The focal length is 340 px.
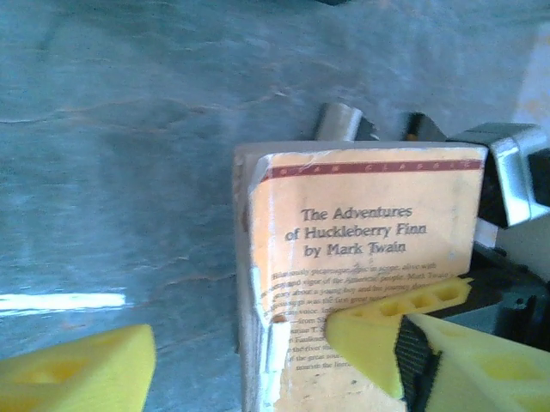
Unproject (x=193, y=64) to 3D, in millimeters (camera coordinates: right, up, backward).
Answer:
(-42, 77, -182)

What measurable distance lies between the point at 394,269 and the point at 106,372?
0.120m

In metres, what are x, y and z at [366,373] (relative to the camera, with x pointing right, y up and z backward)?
(0.041, -0.071, -0.143)

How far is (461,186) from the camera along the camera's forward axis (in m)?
0.142

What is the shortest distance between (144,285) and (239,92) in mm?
127

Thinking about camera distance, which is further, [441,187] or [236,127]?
[236,127]

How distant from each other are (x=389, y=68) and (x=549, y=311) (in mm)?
249

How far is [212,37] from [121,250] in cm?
12.6

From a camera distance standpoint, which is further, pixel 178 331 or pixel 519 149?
pixel 178 331

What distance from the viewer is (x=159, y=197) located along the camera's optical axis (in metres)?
0.185

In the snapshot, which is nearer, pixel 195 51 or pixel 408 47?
pixel 195 51

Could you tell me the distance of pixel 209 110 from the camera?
19.5 cm

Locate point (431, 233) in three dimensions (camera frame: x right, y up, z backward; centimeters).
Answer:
(7.0, -1.2, -14.7)

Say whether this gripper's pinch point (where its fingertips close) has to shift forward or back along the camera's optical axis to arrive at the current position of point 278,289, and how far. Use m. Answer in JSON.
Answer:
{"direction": "forward", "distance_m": 0.050}

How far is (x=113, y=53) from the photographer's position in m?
0.154

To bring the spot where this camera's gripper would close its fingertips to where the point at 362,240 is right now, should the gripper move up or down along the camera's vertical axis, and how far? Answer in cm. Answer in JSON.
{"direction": "up", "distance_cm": 2.0}

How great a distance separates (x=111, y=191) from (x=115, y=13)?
0.082 m

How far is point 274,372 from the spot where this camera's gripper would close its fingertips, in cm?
7.3

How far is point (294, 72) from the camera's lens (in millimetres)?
235

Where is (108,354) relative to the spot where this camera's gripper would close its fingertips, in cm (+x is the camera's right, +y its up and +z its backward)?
(-3.6, 0.3, 2.2)

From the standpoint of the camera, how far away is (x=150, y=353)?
0.092m

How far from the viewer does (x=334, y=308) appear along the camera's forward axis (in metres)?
0.151

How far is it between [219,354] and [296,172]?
17.0 cm

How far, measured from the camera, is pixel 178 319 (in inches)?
8.32

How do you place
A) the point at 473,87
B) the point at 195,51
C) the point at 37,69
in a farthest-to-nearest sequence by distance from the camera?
the point at 473,87, the point at 195,51, the point at 37,69

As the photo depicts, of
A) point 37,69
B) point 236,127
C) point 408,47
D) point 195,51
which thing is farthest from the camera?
point 408,47

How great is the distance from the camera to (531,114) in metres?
0.706
